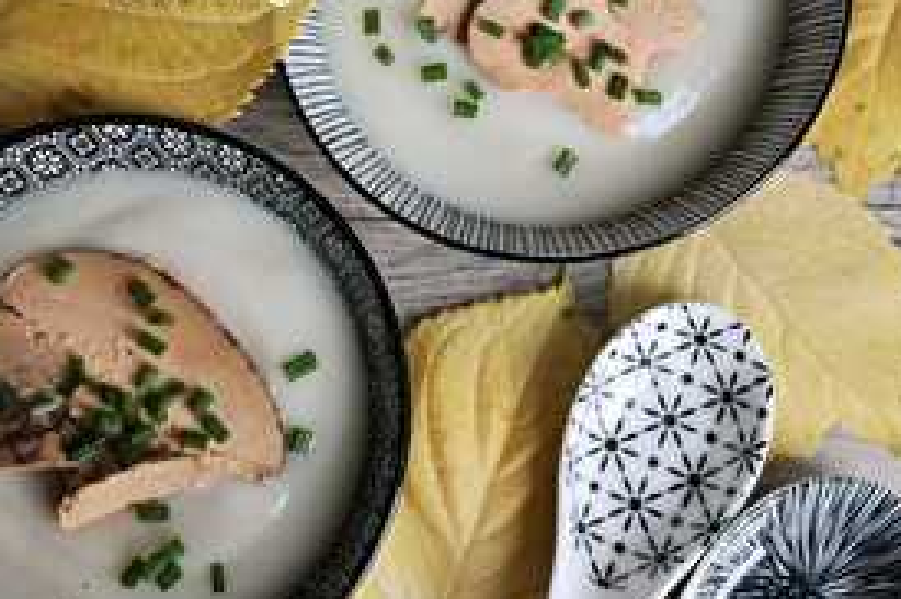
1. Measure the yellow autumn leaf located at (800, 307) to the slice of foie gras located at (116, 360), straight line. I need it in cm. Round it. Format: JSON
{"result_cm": 15}
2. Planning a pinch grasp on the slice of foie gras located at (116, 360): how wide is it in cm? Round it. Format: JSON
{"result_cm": 5}
